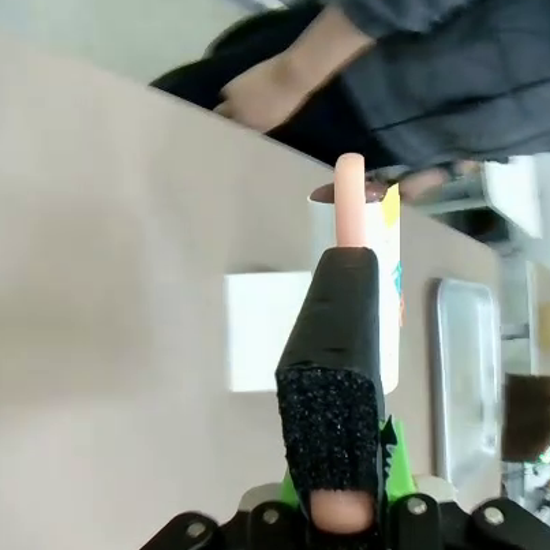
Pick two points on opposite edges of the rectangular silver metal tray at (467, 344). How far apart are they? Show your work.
Physical size: about 36.9 cm
Opposite edges: (467, 283), (467, 481)
Size in pixels = 481 - 283 = 198 px
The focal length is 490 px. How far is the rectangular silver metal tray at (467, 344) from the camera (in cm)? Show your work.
Depth = focal length * physical size / size in pixels = 490 * 36.9 / 198 = 91.3 cm
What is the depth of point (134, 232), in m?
0.347
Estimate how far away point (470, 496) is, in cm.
91.8
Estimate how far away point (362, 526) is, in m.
0.106
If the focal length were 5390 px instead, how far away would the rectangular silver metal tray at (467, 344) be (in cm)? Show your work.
Depth = focal length * physical size / size in pixels = 5390 * 36.9 / 198 = 1004.5 cm
